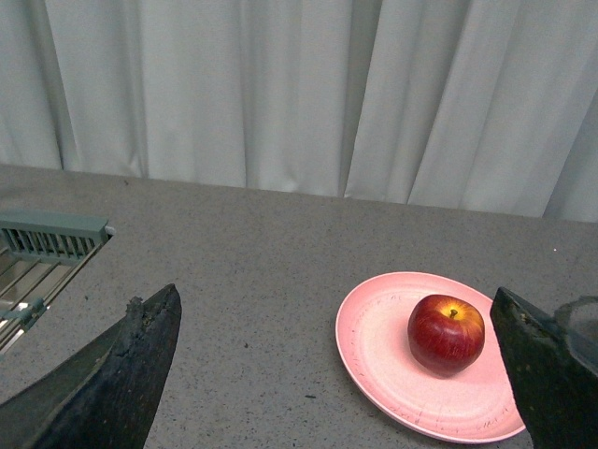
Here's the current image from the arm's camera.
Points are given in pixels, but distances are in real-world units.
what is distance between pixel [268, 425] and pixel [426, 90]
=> 56.2 centimeters
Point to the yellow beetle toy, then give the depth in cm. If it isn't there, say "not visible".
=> not visible
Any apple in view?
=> yes
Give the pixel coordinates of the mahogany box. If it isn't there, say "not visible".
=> not visible
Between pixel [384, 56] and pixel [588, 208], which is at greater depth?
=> pixel [588, 208]
